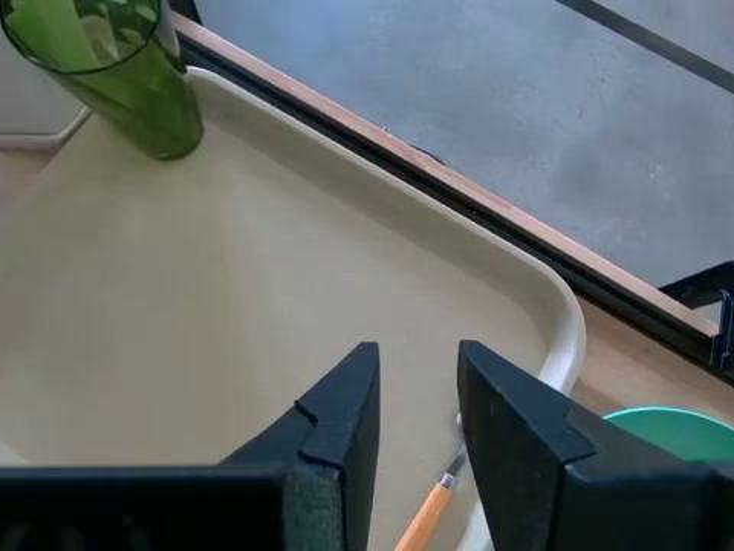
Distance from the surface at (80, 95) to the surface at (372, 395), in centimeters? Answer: 34.5 centimeters
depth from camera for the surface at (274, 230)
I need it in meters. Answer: 0.427 meters
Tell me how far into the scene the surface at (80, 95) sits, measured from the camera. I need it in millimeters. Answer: 332 millimeters
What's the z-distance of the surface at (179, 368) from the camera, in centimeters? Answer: 38.9 centimeters
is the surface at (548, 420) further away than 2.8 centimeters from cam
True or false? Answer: true
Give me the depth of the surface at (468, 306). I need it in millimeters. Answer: 416 millimeters
